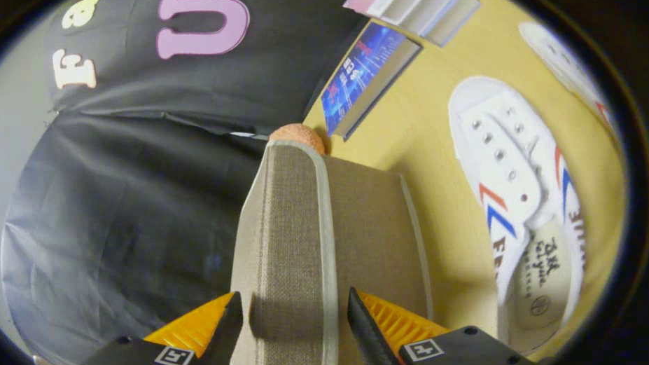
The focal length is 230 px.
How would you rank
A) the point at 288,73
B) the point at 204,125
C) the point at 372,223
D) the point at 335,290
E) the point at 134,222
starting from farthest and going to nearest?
the point at 204,125 > the point at 288,73 > the point at 134,222 > the point at 372,223 > the point at 335,290

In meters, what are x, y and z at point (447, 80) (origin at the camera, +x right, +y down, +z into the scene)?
(0.162, -0.155, 0.239)

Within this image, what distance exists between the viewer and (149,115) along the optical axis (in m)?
0.710

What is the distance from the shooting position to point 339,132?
1.459 ft

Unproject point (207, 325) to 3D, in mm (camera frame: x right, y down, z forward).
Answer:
(-56, 80, 81)

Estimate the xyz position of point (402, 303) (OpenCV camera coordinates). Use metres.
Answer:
(0.074, 0.119, 0.169)

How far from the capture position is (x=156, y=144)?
68.3 centimetres

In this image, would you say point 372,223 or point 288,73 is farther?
point 288,73

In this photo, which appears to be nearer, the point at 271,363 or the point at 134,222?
the point at 271,363

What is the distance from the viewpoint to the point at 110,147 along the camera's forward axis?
1.941 feet

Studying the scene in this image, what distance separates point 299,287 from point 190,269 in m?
0.605

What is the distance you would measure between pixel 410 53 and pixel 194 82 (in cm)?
72.8

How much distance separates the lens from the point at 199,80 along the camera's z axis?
2.180ft

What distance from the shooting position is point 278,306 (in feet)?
0.384

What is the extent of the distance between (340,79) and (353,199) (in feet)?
1.210

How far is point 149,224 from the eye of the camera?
55.3 cm

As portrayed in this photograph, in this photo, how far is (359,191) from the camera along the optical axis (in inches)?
8.95

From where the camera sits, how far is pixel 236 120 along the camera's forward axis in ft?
2.725

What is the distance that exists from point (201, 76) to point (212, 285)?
809 millimetres

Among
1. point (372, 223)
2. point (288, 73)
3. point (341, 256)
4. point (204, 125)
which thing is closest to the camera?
point (341, 256)

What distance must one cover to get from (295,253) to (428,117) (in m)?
0.252

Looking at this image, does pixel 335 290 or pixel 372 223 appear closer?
pixel 335 290

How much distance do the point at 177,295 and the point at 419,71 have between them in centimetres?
82.8
